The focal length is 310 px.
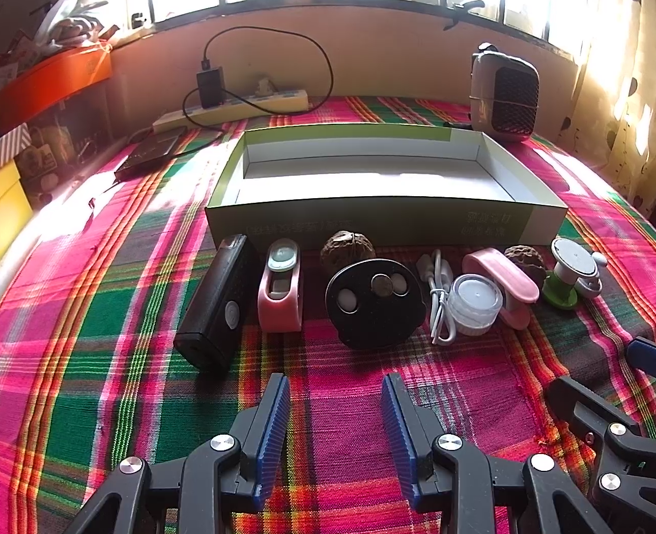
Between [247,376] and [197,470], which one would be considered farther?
[247,376]

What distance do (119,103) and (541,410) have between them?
0.746m

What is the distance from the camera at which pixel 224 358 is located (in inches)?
5.00

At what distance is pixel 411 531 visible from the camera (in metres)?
0.077

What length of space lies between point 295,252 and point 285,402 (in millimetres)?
74

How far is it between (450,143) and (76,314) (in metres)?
0.355

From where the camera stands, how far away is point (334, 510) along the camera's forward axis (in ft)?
0.281

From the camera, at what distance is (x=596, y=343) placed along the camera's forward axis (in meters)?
0.131

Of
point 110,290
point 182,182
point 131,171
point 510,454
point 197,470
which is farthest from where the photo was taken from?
point 131,171

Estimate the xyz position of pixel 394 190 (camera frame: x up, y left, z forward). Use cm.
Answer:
(6.2, -5.3, 24.3)

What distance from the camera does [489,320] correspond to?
13.3 cm

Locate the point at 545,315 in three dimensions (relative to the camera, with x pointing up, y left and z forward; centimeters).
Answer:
(-2.4, -12.6, 14.9)

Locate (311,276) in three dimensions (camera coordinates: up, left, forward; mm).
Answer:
(-5, 9, 174)

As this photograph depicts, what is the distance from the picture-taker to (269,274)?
149mm

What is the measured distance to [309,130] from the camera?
0.277m

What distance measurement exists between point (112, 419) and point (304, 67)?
60.3cm

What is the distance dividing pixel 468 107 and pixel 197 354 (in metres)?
0.678

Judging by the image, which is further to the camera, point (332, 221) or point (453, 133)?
point (453, 133)

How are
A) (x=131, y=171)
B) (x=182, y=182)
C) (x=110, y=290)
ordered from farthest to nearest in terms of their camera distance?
(x=131, y=171)
(x=182, y=182)
(x=110, y=290)

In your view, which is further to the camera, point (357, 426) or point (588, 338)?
point (588, 338)

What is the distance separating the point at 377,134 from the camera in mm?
283

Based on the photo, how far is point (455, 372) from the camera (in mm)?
127

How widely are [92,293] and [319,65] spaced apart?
1.780 ft
